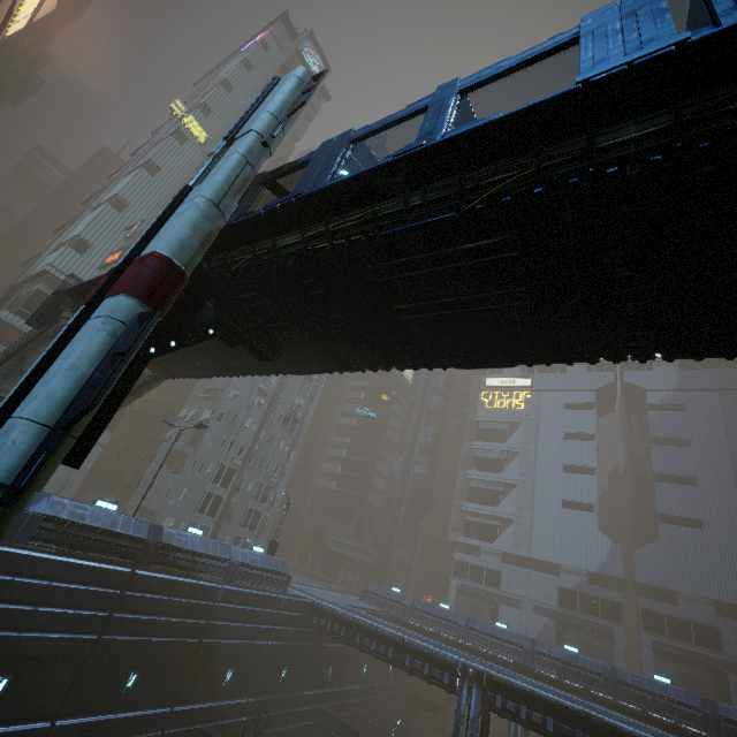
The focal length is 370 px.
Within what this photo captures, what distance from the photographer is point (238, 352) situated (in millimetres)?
12602

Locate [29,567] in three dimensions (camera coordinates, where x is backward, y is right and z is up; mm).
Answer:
(-15391, -14164, -8297)

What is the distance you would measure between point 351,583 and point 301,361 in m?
58.0

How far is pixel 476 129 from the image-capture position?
542 centimetres

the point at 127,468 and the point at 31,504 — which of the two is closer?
the point at 31,504

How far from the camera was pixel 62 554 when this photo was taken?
656 inches

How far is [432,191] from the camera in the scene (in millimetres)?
6012

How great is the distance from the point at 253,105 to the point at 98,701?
85.5ft

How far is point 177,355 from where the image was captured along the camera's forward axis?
14.4 metres

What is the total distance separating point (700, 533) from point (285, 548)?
59807mm

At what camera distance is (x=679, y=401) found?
59.9 metres

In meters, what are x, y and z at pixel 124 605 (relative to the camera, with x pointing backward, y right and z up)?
(-18.30, -12.09, -11.75)

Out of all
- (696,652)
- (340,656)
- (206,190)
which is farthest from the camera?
(696,652)

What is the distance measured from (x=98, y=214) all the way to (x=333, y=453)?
48087mm

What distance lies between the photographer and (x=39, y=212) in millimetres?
75250

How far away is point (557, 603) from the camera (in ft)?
176

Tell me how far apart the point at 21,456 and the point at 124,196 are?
136 feet

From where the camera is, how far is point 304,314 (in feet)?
31.0

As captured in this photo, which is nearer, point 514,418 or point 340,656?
point 340,656

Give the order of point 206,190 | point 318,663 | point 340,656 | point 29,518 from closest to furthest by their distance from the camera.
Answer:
point 206,190 < point 29,518 < point 318,663 < point 340,656

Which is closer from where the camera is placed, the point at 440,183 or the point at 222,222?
the point at 440,183

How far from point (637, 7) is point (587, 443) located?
68.9 meters

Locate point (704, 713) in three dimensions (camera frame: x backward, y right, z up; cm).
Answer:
(-2628, 2394, -2460)
